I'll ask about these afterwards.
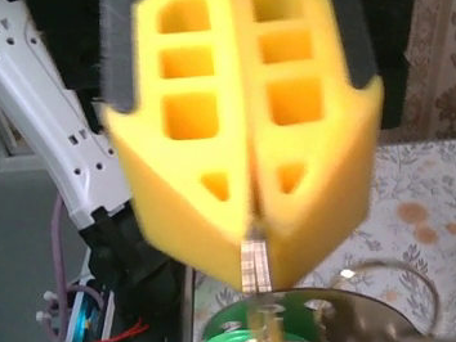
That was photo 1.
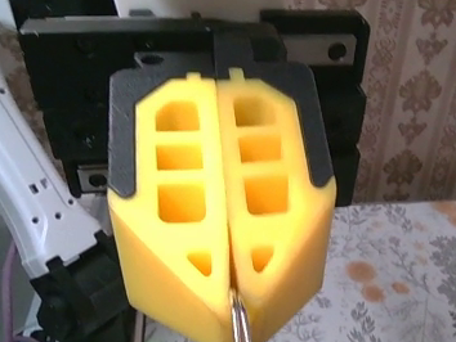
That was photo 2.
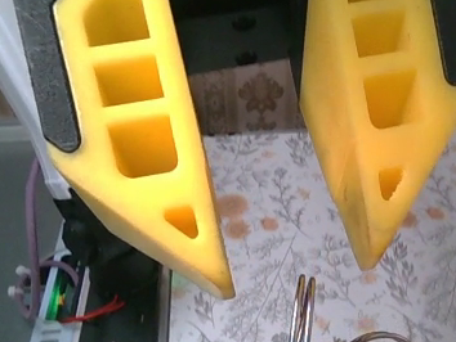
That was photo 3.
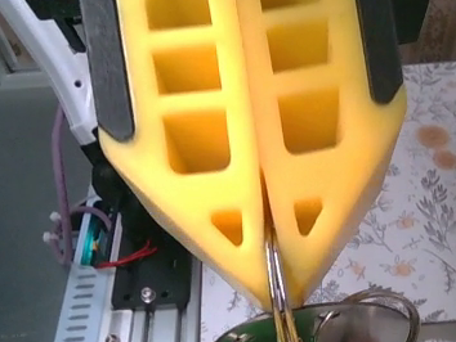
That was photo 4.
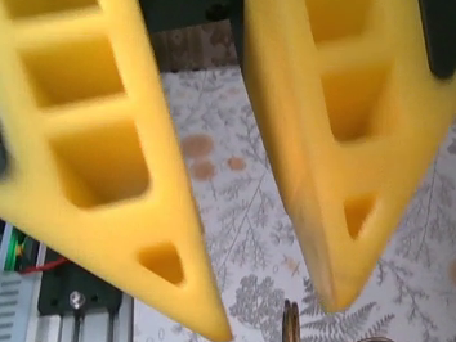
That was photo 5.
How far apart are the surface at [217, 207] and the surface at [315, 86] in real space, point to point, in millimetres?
471 mm
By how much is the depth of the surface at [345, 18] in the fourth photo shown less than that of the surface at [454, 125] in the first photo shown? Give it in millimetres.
706 mm
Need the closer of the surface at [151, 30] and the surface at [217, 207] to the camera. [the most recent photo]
The surface at [151, 30]
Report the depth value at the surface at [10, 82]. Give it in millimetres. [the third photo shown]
405 mm
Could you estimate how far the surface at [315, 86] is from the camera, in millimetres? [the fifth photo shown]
67 mm
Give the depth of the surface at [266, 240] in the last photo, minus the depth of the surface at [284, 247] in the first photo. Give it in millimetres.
422 mm
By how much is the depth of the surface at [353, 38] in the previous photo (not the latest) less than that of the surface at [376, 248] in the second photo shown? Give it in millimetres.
593 mm
